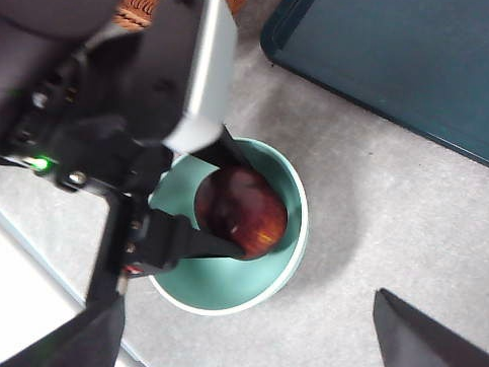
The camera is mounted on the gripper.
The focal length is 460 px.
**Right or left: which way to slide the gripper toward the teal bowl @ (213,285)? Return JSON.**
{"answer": "left"}

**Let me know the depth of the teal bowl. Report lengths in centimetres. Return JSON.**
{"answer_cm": 31.8}

